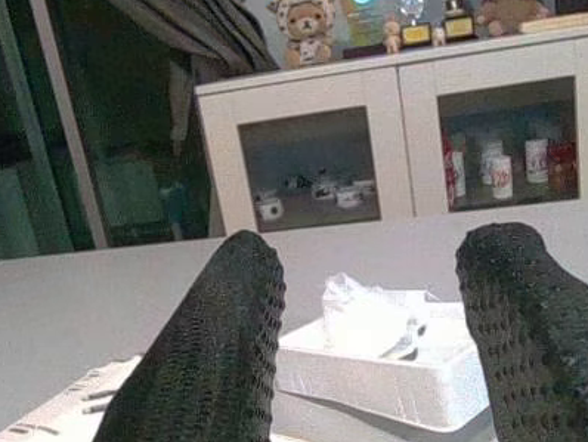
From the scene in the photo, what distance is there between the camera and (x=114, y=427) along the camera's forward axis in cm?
6.3

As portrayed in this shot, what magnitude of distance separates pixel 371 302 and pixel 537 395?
1.067 feet

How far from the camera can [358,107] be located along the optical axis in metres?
1.061

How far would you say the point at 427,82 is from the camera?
102.5 cm

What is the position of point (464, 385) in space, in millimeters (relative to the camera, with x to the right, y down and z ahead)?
(83, 79, 286)

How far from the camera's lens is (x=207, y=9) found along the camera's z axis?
132.9 cm

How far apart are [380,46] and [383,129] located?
0.302 metres

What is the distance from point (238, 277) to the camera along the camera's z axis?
0.083 meters

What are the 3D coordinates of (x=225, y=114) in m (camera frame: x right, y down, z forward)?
(-0.123, -0.195, 1.087)

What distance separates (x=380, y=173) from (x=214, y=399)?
1.037 meters

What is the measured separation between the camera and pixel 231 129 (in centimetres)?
109.3

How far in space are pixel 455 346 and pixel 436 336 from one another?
0.021m

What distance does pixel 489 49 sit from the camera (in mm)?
995

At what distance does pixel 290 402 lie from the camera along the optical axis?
1.211 feet

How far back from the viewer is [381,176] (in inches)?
42.62

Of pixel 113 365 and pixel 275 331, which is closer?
pixel 275 331

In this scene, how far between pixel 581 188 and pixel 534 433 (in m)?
1.089

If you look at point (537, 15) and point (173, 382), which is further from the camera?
point (537, 15)

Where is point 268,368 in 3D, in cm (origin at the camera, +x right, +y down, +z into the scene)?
(-0.4, 2.0, 8.4)

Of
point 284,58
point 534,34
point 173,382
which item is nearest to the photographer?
point 173,382

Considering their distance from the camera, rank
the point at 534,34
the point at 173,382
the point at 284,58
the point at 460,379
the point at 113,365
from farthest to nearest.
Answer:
the point at 284,58
the point at 534,34
the point at 113,365
the point at 460,379
the point at 173,382

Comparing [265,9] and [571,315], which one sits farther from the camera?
[265,9]

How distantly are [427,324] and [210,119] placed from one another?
2.568 ft
